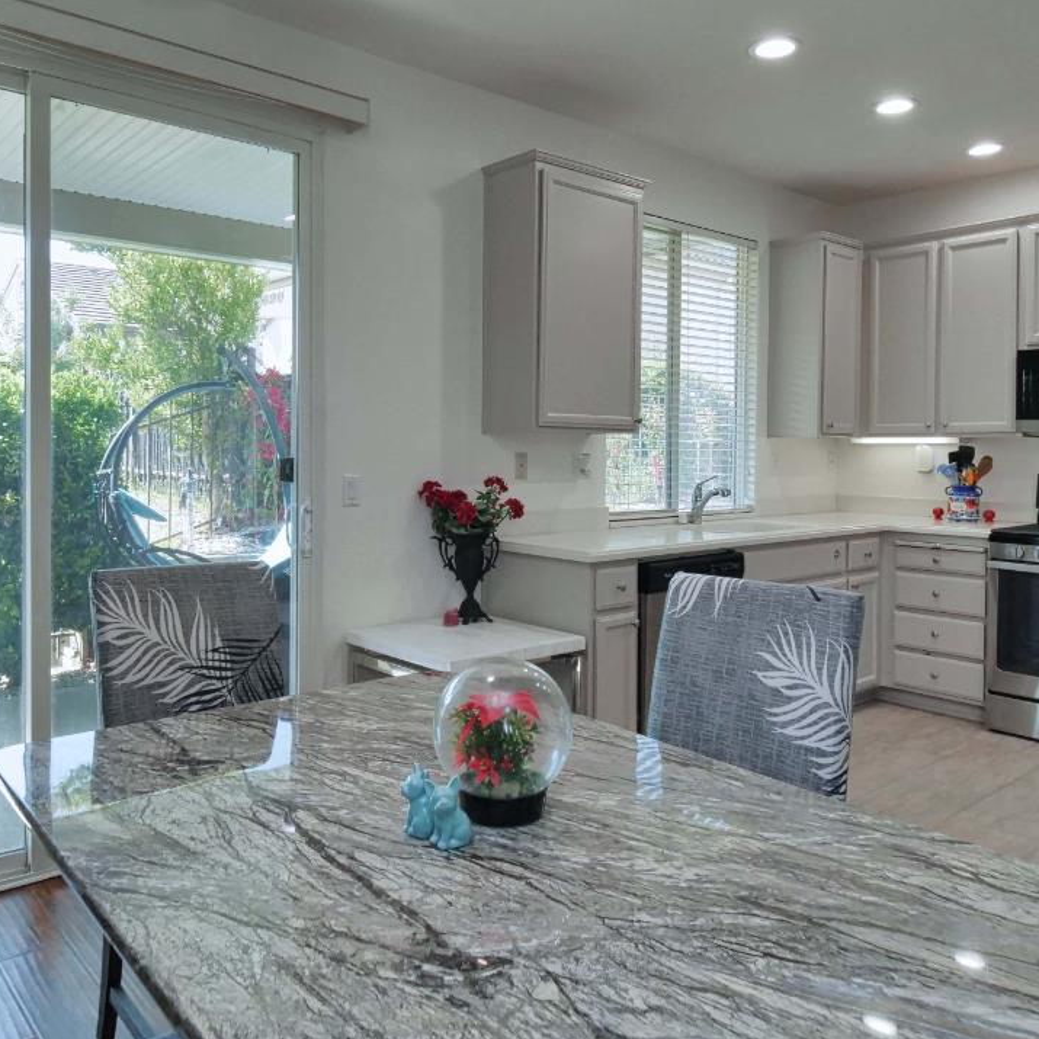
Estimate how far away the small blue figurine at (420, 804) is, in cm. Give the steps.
Opposite edges: (418, 765), (418, 840)
True size: about 10.7 cm
Size in pixels = 840 - 765 = 75 px
Focal length: about 880 px
Depth = focal length * true size / size in pixels = 880 * 10.7 / 75 = 125.5 cm
